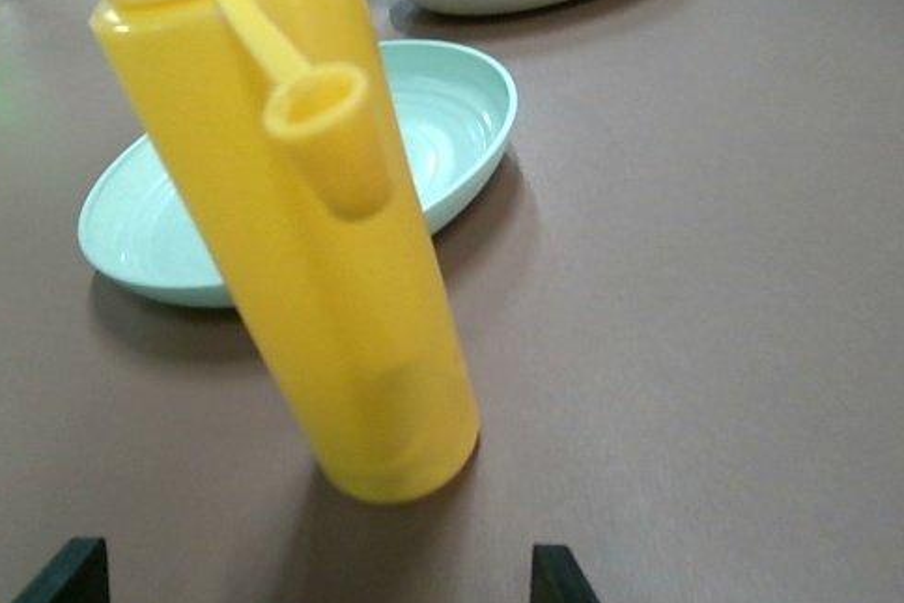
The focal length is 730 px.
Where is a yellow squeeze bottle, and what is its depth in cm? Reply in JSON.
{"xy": [230, 23], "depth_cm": 10.4}
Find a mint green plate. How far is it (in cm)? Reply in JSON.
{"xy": [454, 98], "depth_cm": 34.3}
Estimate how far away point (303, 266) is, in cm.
13.8
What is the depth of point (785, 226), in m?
0.232
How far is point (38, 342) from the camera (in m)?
0.301
